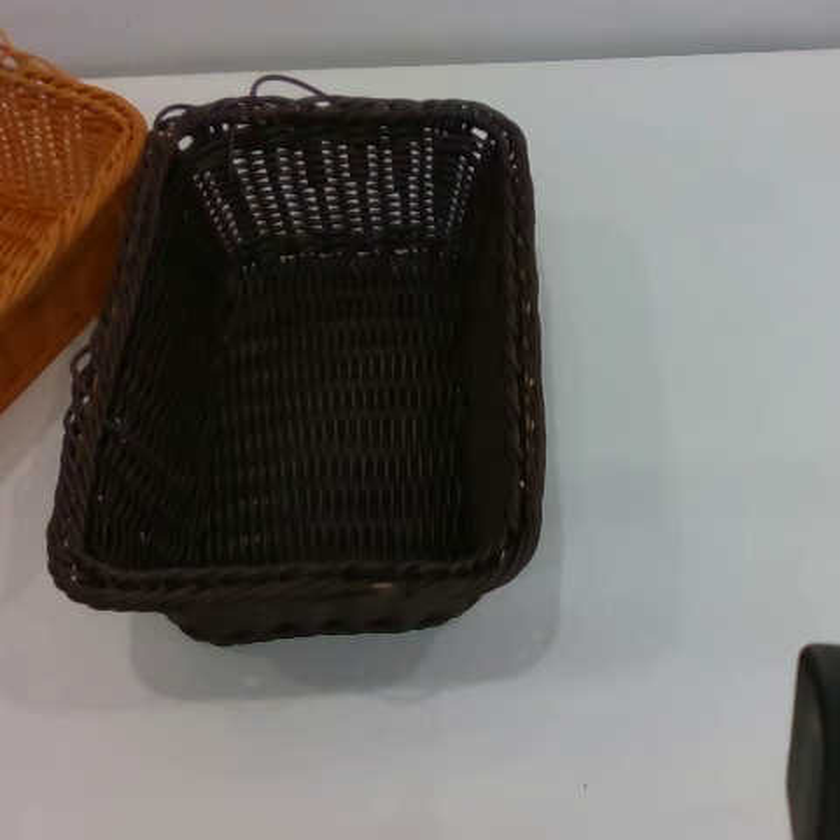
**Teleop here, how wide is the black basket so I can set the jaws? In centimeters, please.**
20.6 cm

